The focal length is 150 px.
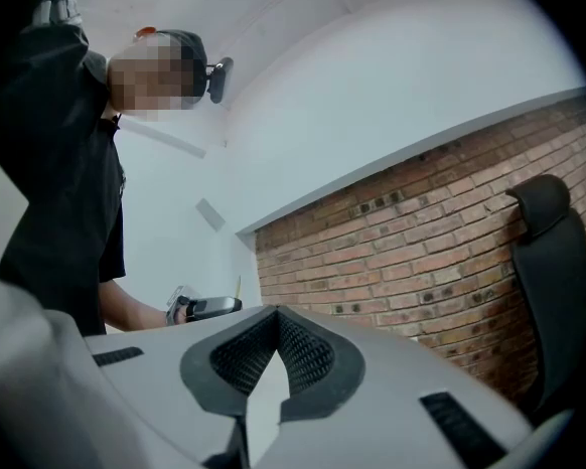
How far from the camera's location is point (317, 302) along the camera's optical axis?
0.710m

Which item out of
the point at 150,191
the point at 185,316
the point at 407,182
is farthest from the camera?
the point at 150,191

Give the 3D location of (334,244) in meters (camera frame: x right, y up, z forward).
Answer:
(0.198, -0.045, 0.709)

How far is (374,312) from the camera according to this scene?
552mm

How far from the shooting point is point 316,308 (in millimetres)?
706

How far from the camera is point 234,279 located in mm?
858

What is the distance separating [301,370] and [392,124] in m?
0.742

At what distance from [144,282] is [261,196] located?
80.3cm

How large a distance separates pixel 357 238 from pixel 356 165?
303mm

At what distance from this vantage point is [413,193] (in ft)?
1.723

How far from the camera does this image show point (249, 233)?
3.402ft

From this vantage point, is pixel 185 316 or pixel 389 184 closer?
pixel 185 316

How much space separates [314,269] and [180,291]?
606mm

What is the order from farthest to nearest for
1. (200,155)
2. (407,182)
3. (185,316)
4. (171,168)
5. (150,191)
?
(200,155) → (171,168) → (150,191) → (407,182) → (185,316)

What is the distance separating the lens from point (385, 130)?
0.476 meters

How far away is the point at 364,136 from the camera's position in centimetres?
52.4

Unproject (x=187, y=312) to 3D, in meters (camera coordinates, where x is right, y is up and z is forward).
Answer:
(-0.185, -0.140, 0.216)

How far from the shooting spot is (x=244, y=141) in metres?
1.057

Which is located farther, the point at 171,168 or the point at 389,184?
the point at 171,168

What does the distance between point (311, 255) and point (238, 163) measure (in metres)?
0.861

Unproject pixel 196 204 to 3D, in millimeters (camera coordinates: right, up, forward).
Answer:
(-654, 205, 914)

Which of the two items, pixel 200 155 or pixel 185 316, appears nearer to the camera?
pixel 185 316

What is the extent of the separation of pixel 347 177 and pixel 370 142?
166mm
